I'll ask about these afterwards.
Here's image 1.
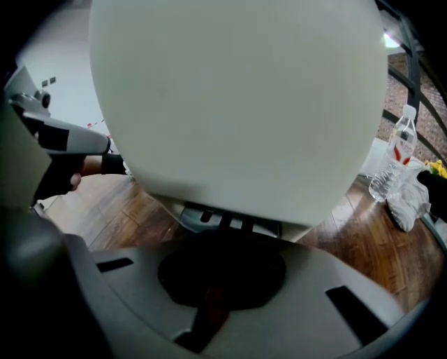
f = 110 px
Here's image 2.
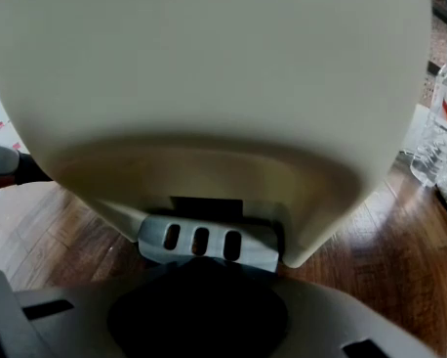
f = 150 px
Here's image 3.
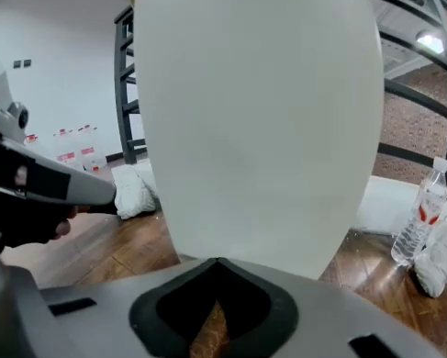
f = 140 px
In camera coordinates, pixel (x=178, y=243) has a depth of 12.9 centimeters.
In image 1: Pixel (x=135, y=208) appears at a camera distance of 20.2 centimeters.
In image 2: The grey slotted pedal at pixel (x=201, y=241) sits 10.4 centimeters from the camera.
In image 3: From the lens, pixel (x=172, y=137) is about 9.2 centimeters away.
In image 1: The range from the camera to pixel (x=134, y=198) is 23.3 centimeters.
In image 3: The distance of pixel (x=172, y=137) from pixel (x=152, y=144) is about 2.1 centimeters.
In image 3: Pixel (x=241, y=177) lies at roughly 8.9 centimeters from the camera.
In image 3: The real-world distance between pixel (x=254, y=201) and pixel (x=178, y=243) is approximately 9.3 centimeters.
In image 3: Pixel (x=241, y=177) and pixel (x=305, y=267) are 10.1 centimeters apart.
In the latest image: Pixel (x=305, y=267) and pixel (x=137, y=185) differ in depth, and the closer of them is pixel (x=305, y=267).
